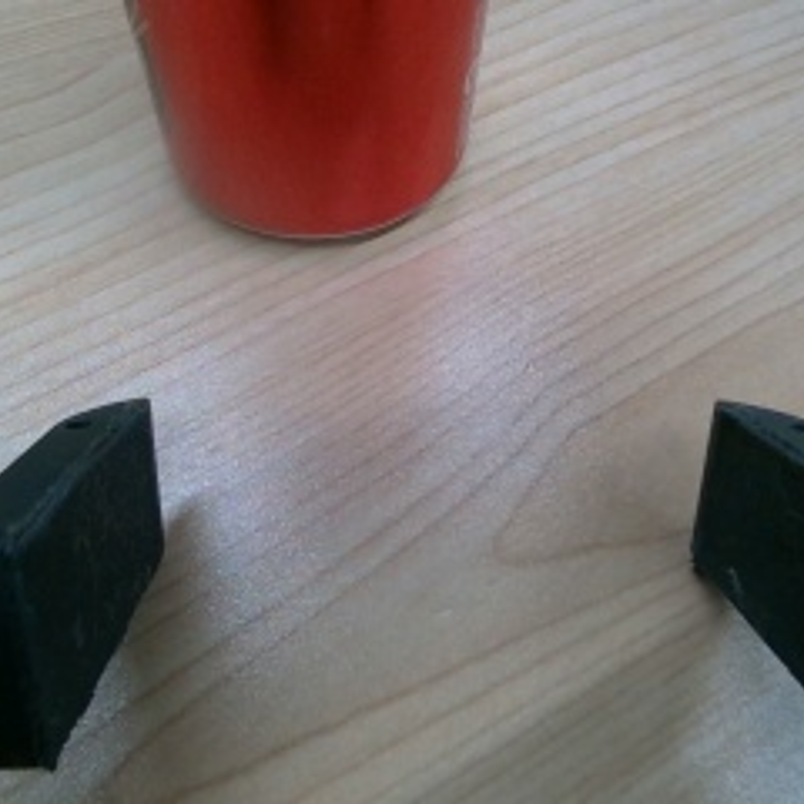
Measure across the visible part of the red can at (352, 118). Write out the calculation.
Physical span ≈ 5.1 cm
Edge pixels: (162, 118), (467, 118)
Apparent span = 467 - 162 = 305 px
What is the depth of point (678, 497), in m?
0.108
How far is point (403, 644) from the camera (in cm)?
9.7
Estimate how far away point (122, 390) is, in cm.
11.6
